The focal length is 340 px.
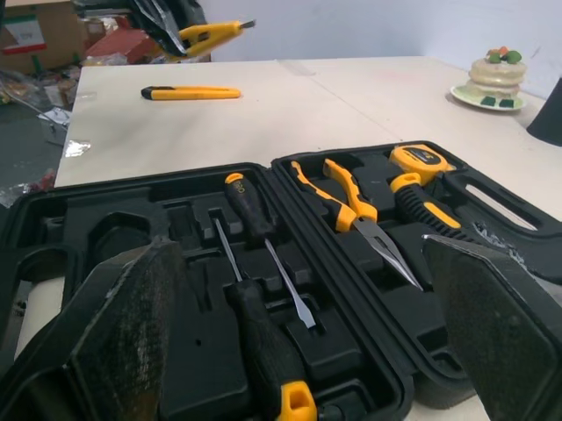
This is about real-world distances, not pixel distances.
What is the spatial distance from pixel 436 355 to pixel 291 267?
93 mm

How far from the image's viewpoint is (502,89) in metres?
0.53

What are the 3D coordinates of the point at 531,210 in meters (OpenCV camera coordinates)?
(0.200, -0.003, 0.270)

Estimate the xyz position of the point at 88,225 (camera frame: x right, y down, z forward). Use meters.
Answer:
(-0.133, 0.009, 0.241)

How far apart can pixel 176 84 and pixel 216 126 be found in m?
0.18

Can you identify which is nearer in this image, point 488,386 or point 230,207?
point 488,386

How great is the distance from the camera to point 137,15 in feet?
0.80

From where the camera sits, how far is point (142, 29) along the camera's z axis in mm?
250

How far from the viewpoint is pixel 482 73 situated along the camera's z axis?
542mm

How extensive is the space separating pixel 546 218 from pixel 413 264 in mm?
131

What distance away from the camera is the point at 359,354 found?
172mm

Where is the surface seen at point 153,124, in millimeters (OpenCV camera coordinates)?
(-158, -111, 433)

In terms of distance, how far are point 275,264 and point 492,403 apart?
15.9cm

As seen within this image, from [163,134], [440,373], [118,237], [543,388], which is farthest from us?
[163,134]

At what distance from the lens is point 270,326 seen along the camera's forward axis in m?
0.18

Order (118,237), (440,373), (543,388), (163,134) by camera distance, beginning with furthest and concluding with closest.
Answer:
1. (163,134)
2. (118,237)
3. (440,373)
4. (543,388)

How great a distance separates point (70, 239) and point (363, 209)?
205 mm

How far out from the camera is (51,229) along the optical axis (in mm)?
255

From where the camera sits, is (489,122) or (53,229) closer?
(53,229)

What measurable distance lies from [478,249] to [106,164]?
35.3 centimetres

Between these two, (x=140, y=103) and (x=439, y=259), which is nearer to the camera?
(x=439, y=259)

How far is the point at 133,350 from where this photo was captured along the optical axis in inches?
2.64

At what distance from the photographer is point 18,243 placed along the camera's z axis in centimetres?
21.8
